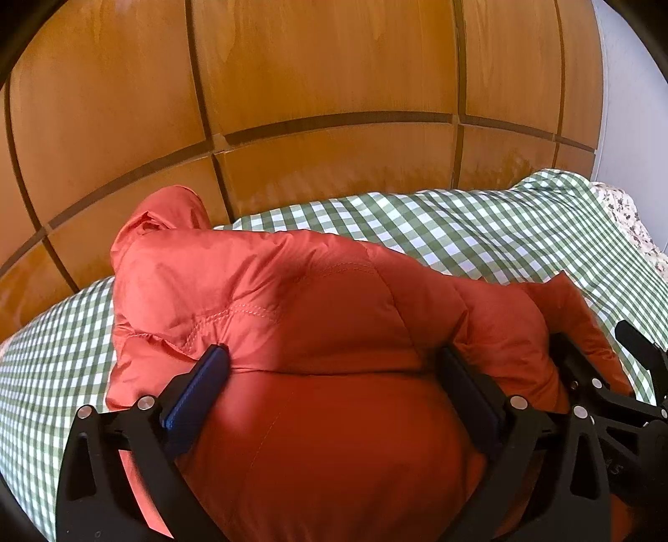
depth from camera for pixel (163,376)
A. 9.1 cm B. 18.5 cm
A

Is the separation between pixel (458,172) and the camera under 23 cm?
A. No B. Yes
A

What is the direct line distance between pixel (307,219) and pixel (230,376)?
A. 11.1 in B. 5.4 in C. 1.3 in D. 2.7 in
A

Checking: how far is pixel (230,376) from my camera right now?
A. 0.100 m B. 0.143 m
A

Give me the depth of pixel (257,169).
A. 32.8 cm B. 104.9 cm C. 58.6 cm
A

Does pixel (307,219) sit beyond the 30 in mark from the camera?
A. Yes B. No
B

